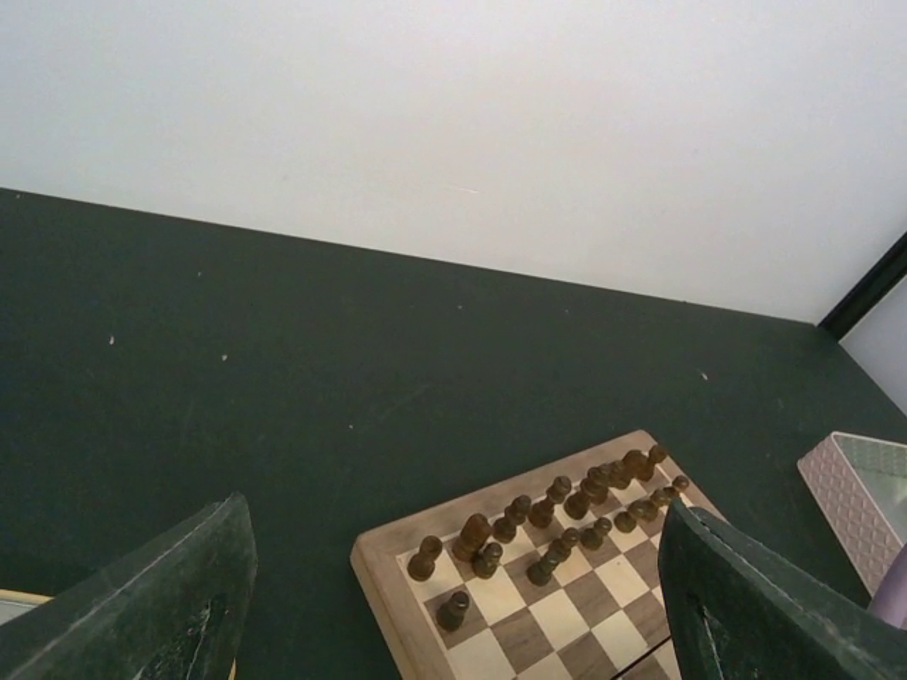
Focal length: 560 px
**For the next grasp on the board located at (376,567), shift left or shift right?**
left

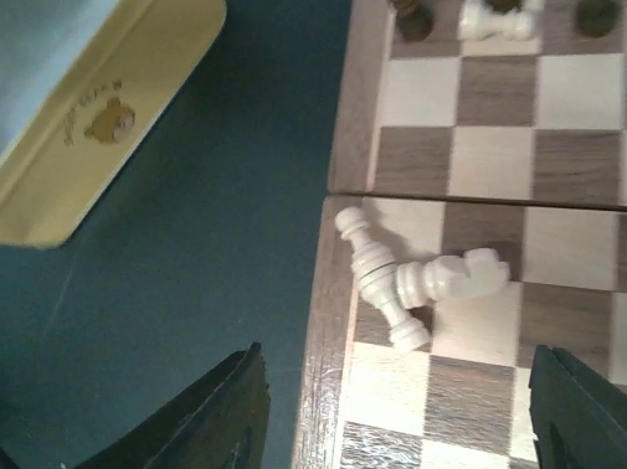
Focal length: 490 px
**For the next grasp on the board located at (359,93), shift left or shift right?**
left

